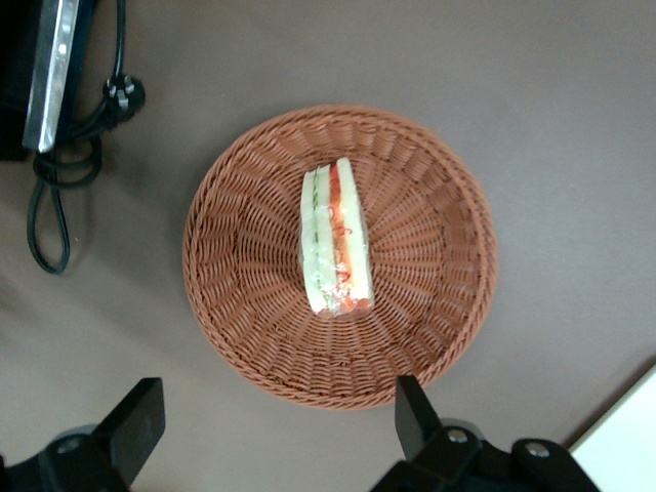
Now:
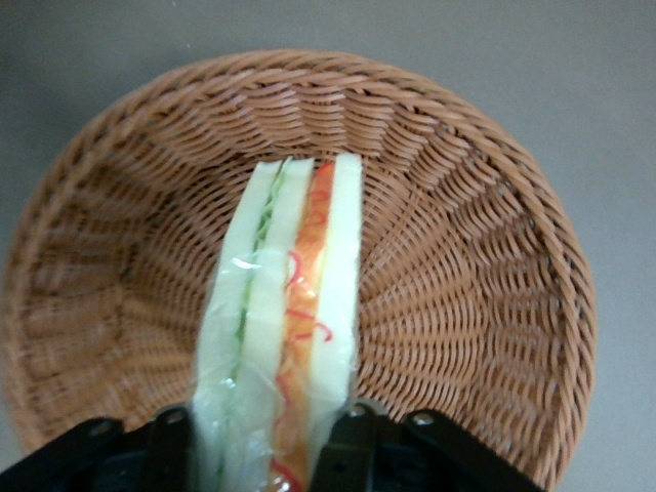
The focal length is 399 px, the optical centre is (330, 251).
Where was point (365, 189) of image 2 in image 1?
[351, 168]
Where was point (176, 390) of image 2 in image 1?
[276, 306]
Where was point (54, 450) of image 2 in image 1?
on the gripper
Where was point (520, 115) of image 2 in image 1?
[431, 101]
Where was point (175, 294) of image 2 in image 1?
[263, 253]
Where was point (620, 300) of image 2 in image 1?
[522, 194]
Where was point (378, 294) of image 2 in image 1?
[374, 225]
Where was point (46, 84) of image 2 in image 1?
[167, 158]
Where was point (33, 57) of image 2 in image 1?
[157, 145]
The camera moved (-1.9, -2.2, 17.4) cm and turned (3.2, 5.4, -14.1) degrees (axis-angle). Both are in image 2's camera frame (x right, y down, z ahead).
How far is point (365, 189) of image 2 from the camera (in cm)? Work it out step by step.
Same point in image 1: (351, 168)
Lens distortion: small
Corrected for the turn = (351, 168) rotated by (-3.2, -5.4, 14.1) degrees = (330, 194)
Shift in x = 330 - 365 = -35 px
Pixels from centre = 330 - 330 = 0 px
Depth = (focal length · move right - pixels from centre · move ahead) / shift = (399 · (-1.9) - 0 · 17.4) / (-35) = (-758.1 - 0) / (-35) = -758.1 / (-35) = 21.7 cm
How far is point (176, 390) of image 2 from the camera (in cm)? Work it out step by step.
Same point in image 1: (276, 306)
Lens distortion: small
Corrected for the turn = (276, 306) rotated by (-3.2, -5.4, 14.1) degrees = (222, 310)
Shift in y = 310 - 390 = -80 px
Pixels from centre = 310 - 251 = 59 px
Depth = (focal length · move down - pixels from centre · move ahead) / shift = (399 · (-2.2) - 59 · 17.4) / (-80) = (-877.8 - 1026.6) / (-80) = -1904.4 / (-80) = 23.8 cm
